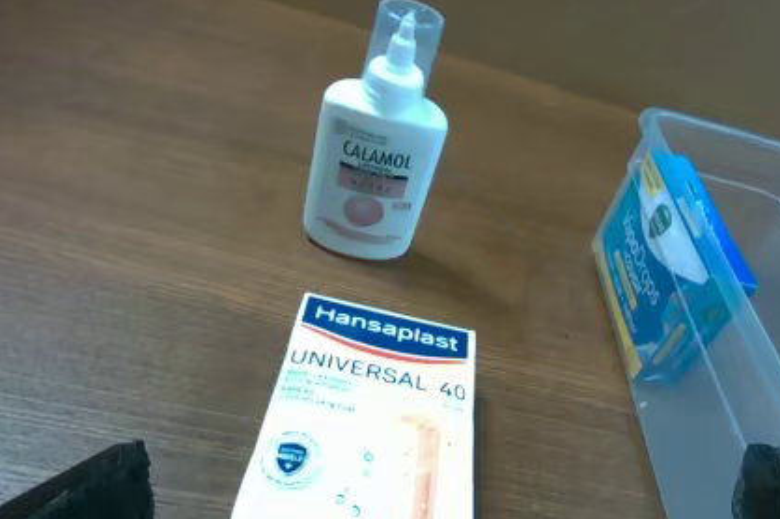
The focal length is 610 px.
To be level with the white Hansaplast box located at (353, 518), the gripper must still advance 74 mm.
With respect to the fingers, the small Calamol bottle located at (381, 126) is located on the left.
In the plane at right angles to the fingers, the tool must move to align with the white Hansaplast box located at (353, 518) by 31 mm left and 95 mm down.
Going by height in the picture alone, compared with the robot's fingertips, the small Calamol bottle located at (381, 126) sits higher.
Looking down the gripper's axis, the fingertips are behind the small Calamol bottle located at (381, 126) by 215 mm.
